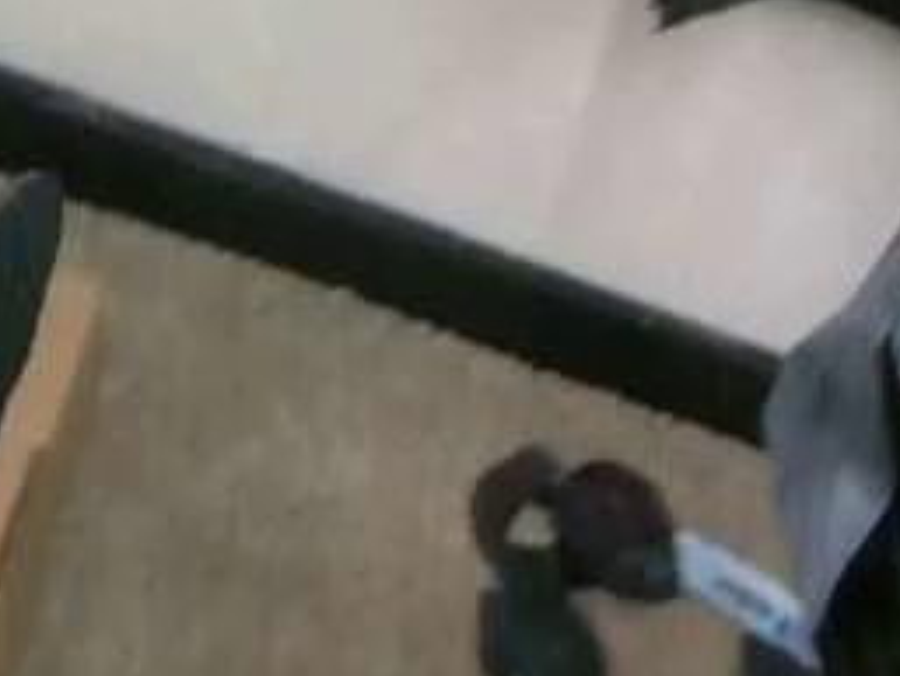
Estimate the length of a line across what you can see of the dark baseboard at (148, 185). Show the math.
Real size ≈ 4.4 cm
Opposite edges: (137, 216), (168, 130)
Apparent size = √((168 - 137)² + (216 - 130)²) = 91 px
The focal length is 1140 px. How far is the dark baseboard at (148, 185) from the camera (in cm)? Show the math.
Distance = focal length × real size / apparent size = 1140 × 4.4 / 91 = 55.1 cm
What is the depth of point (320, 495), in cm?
54.0
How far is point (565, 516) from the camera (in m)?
0.572
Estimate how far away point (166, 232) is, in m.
0.591
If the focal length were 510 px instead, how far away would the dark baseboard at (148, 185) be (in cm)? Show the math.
Distance = focal length × real size / apparent size = 510 × 4.4 / 91 = 24.7 cm
